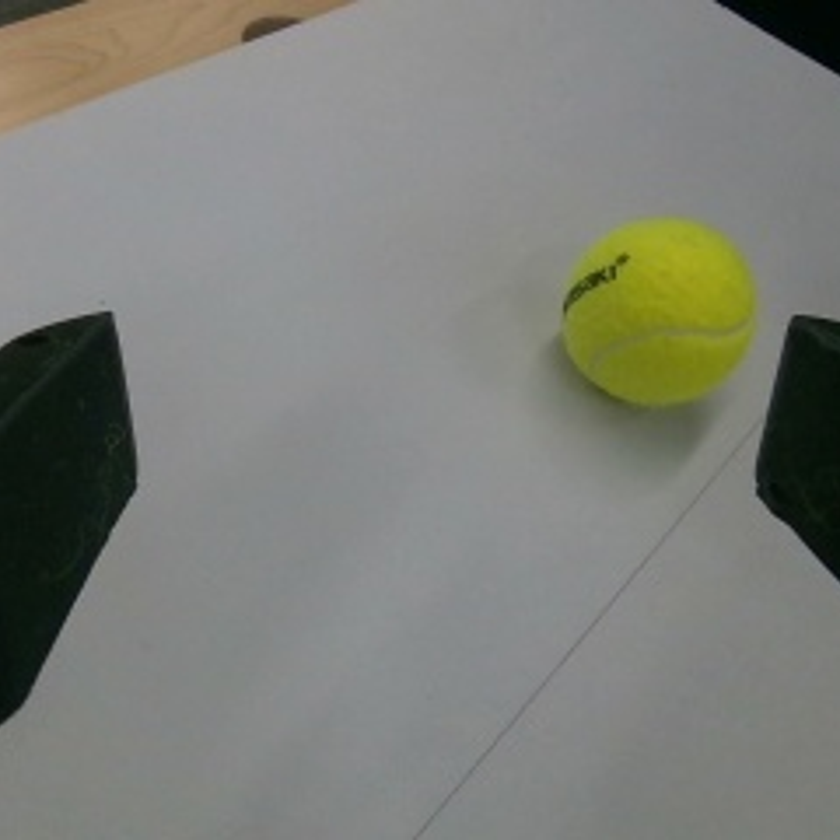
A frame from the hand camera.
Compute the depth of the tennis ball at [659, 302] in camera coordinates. Its depth is about 0.243 m.
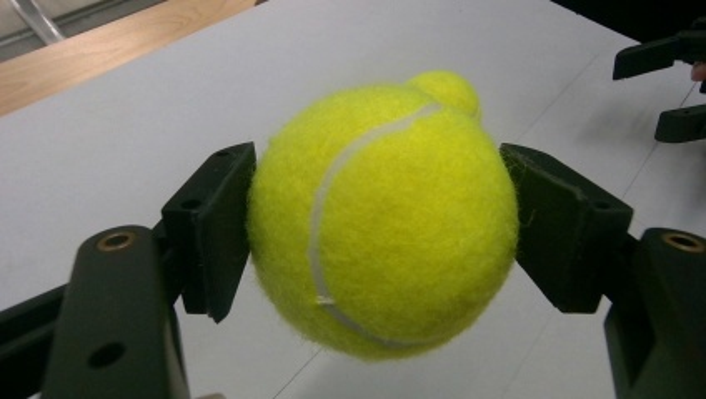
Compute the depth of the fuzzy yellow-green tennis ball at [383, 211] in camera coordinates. Its depth is about 0.076 m.
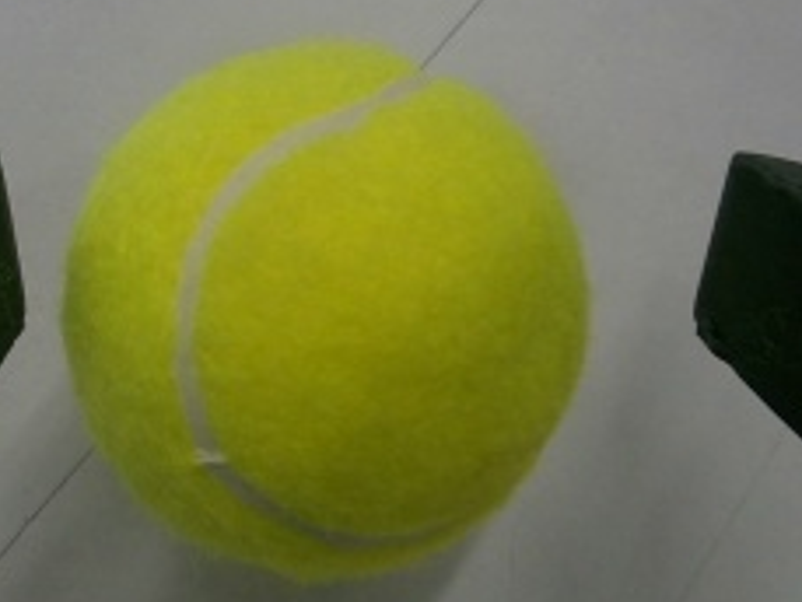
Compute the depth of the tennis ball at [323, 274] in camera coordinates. Its depth is about 0.070 m.
